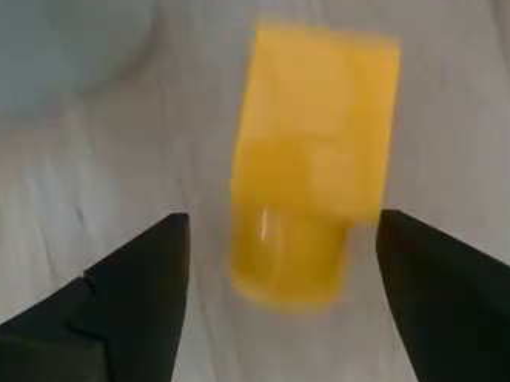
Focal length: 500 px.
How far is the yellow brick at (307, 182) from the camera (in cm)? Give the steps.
Real size ≈ 5.6 cm
Edge pixels: (289, 308), (329, 30)
Size in the image = √((329 − 289)² + (308 − 30)²) = 281 px
Depth = focal length × real size / size in the image = 500 × 5.6 / 281 = 10.0 cm
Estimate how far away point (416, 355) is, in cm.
8.7
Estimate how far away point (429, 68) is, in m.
0.133
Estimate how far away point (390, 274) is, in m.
0.097
